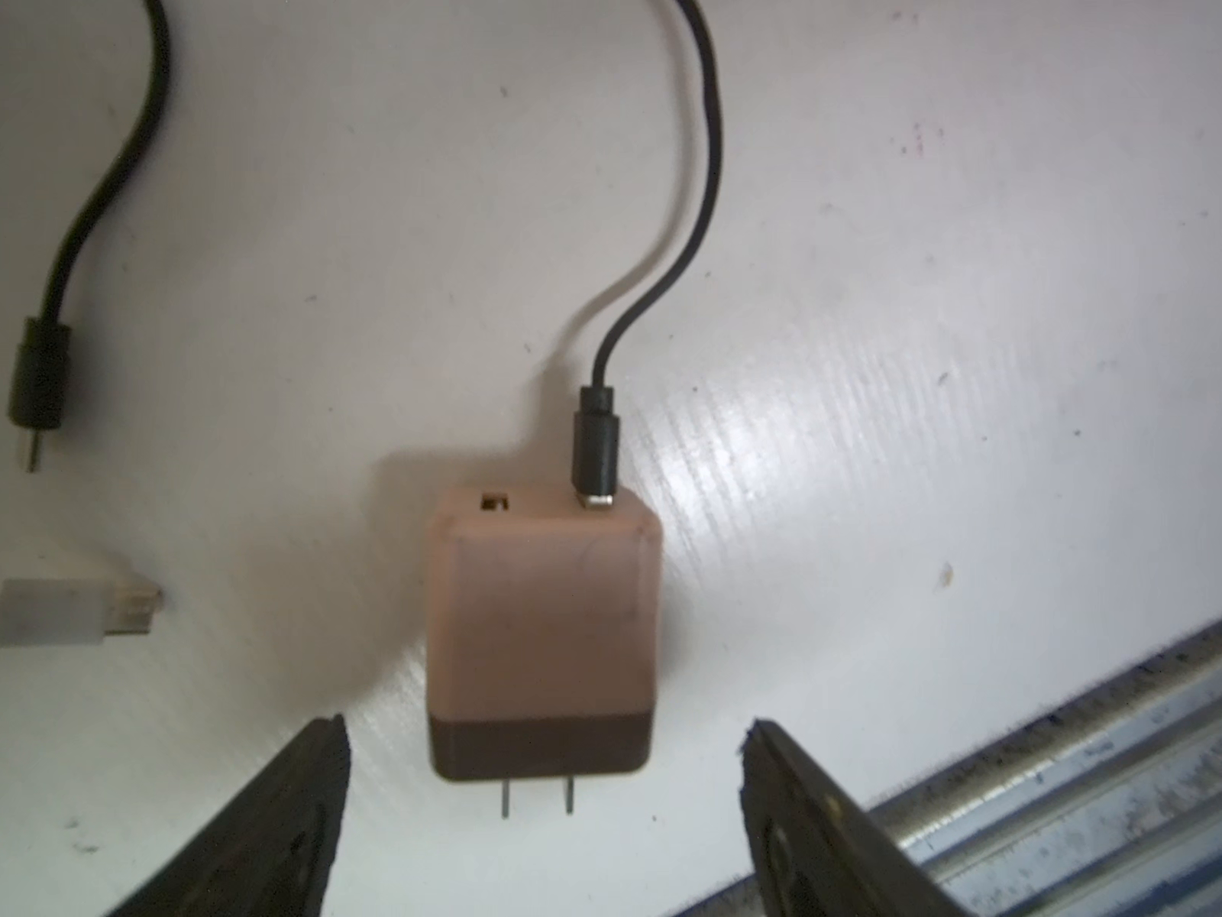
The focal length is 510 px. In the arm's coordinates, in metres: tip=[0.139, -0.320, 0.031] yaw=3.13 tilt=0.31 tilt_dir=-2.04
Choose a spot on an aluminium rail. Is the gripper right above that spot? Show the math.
Aluminium rail: at (1121, 792)
Where the gripper would land: (544, 746)
Gap right in the picture ≈ 0.157 m
Gap up in the picture ≈ -0.042 m
Picture right, in the arm's axes = (cos(yaw), sin(yaw)) = (cos(3.13), sin(3.13)) = (-1.000, 0.012)
Picture up, in the arm's axes = (-sin(yaw), cos(yaw)) = (-0.012, -1.000)
Move = gap right · picture right + gap up · picture up = 0.157 · (-1.000, 0.012) + (-0.042) · (-0.012, -1.000) = (-0.156, 0.044) m
Goal = tip + move = (0.139, -0.320) + (-0.156, 0.044) = (-0.017, -0.276) m
Distance to move = √((-0.156)² + 0.044²) = 0.162 m
Lined up (within 0.02 m)? 0.162 ≥ 0.02, so no
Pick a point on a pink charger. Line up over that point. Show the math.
Pink charger: at (541, 628)
Where the gripper would land: (544, 746)
Gap right in the picture ≈ 0.000 m
Gap up in the picture ≈ 0.024 m
Picture right, in the arm's axes = (cos(yaw), sin(yaw)) = (cos(3.13), sin(3.13)) = (-1.000, 0.012)
Picture up, in the arm's axes = (-sin(yaw), cos(yaw)) = (-0.012, -1.000)
Move = gap right · picture right + gap up · picture up = 0.000 · (-1.000, 0.012) + 0.024 · (-0.012, -1.000) = (0.000, -0.024) m
Goal = tip + move = (0.139, -0.320) + (0.000, -0.024) = (0.139, -0.344) m
Distance to move = √(0.000² + (-0.024)²) = 0.024 m
Lined up to begin with (within 0.02 m)? 0.024 ≥ 0.02, so no
